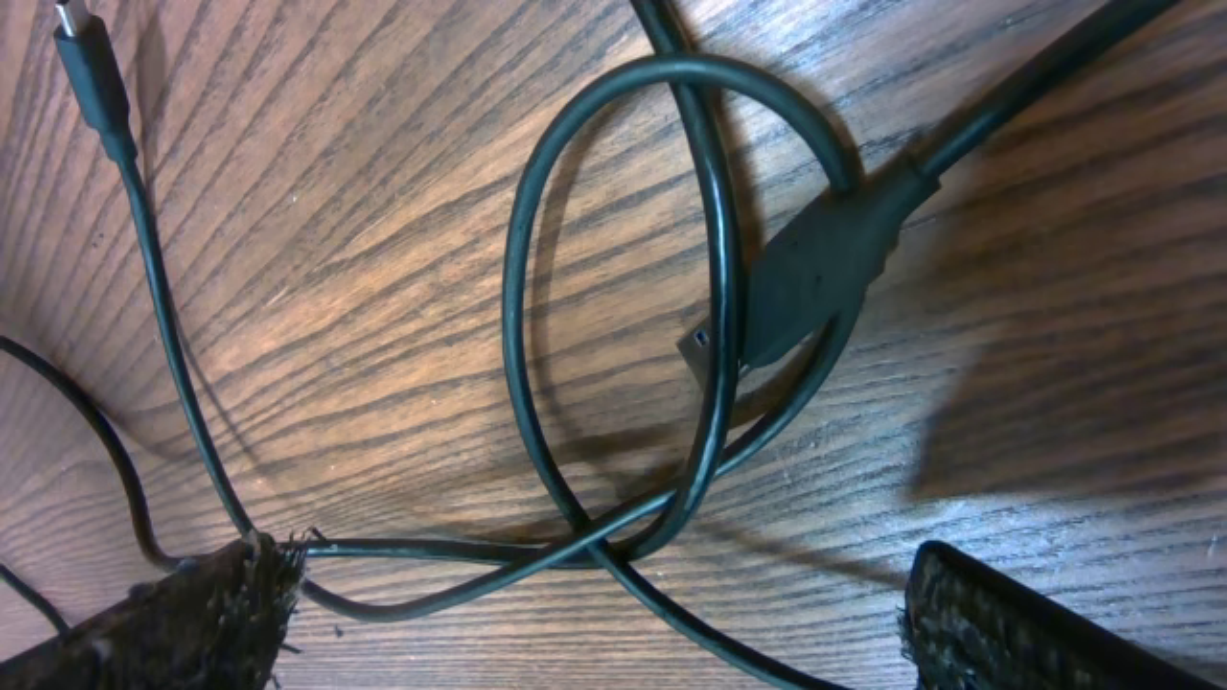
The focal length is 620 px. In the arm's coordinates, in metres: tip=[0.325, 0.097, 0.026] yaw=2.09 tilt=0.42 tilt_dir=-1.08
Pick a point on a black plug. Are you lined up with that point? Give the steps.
Black plug: at (83, 39)
Spot straight below the gripper: (682, 448)
Error right in the picture ~ -0.135 m
Error up in the picture ~ 0.077 m
Picture right, in the arm's axes = (cos(yaw), sin(yaw)) = (cos(2.09), sin(2.09)) = (-0.496, 0.868)
Picture up, in the arm's axes = (-sin(yaw), cos(yaw)) = (-0.868, -0.496)
Move = error right * picture right + error up * picture up = -0.135 * (-0.496, 0.868) + 0.077 * (-0.868, -0.496) = (0.000, -0.155) m
New position = tip + move = (0.325, 0.097) + (0.000, -0.155) = (0.325, -0.058) m
Length of the move = sqrt(0.000**2 + (-0.155)**2) = 0.155 m
Lined up (within 0.02 m)? 0.155 >= 0.02, so no
